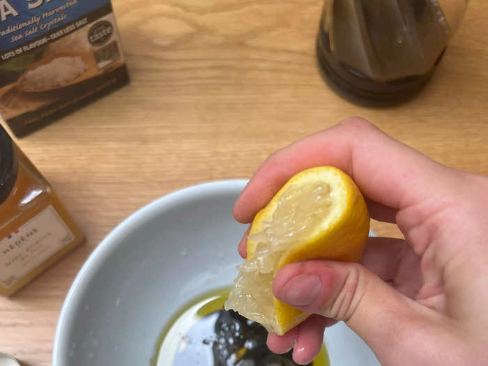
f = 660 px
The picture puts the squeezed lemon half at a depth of 0.260 m.
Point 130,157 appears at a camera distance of 0.370 m.
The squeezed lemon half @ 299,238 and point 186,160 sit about 0.128 m from each other.
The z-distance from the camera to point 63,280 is 0.337 m.
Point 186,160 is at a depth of 0.371 m.
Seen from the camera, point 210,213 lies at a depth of 0.342 m.
